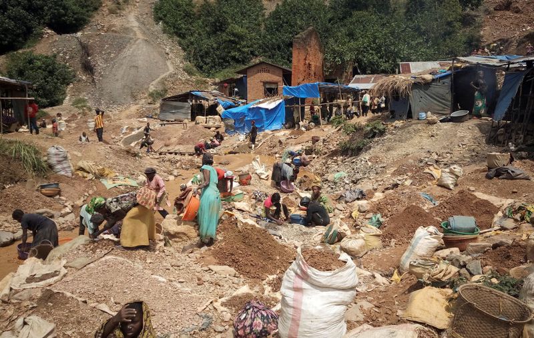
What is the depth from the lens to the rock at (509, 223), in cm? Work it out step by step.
Opposite edges: (499, 224), (517, 223)
True span across the view ≈ 26.5 cm
Apparent span = √((517 - 499)² + (224 - 223)²) = 18 px
Focal length ≈ 390 px
Distance from the camera = focal length · true span / apparent span = 390 · 26.5 / 18 = 574.2 cm
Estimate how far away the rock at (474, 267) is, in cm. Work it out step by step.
Opposite edges: (465, 267), (482, 267)
True span across the view ≈ 17.9 cm
Apparent span = 482 - 465 = 17 px
Distance from the camera = focal length · true span / apparent span = 390 · 17.9 / 17 = 410.6 cm
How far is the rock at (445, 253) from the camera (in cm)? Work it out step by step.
Opposite edges: (434, 255), (459, 249)
True span across the view ≈ 33.7 cm
Apparent span = √((459 - 434)² + (255 - 249)²) = 26 px
Distance from the camera = focal length · true span / apparent span = 390 · 33.7 / 26 = 505.5 cm
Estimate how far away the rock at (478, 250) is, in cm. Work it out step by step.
Opposite edges: (465, 249), (490, 248)
True span across the view ≈ 31.8 cm
Apparent span = √((490 - 465)² + (249 - 248)²) = 25 px
Distance from the camera = focal length · true span / apparent span = 390 · 31.8 / 25 = 496.1 cm
